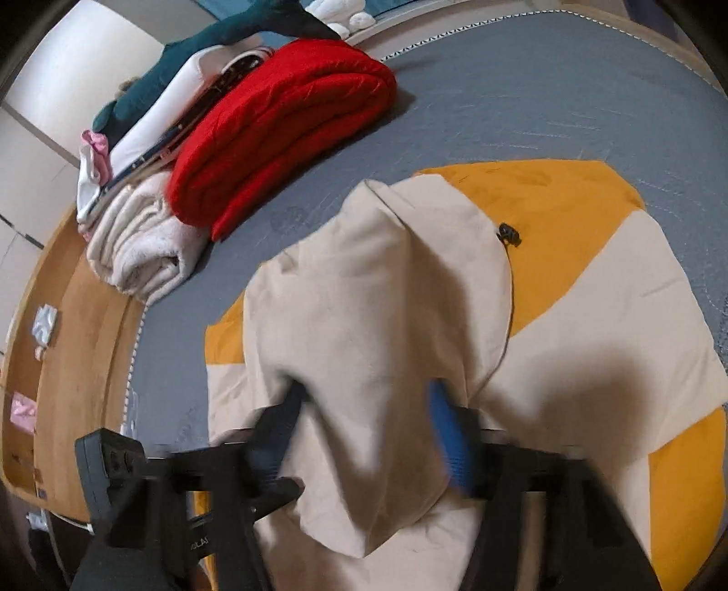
dist the rolled cream towel seen at column 141, row 250 to the folded red blanket seen at column 282, row 122?
56.8 centimetres

Estimate the distance between the camera and the folded red blanket seen at column 282, row 122.
42.8 centimetres

Work out which of the spot at column 361, row 105 and the rolled cream towel seen at column 141, row 250 is closer to the camera.
the spot at column 361, row 105

Find the depth of the spot at column 439, row 206.
24.4 centimetres

